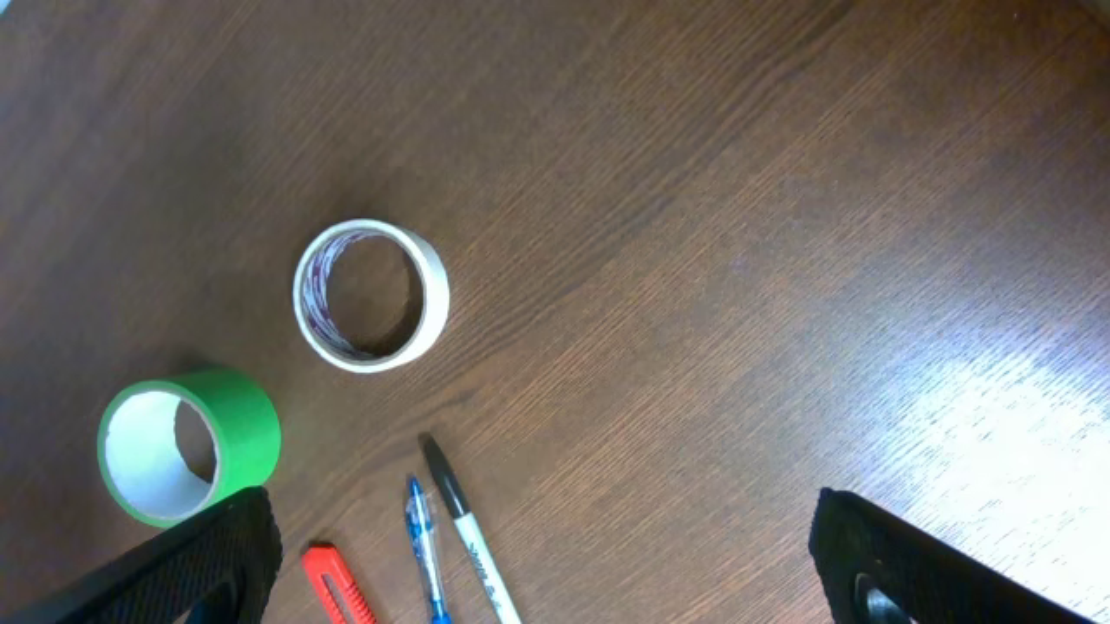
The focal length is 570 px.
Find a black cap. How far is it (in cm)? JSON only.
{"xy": [444, 479], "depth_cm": 34.5}
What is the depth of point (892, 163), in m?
0.300
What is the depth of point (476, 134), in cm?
33.9
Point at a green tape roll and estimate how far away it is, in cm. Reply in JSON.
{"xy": [156, 487], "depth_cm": 35.6}
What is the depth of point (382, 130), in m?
0.349
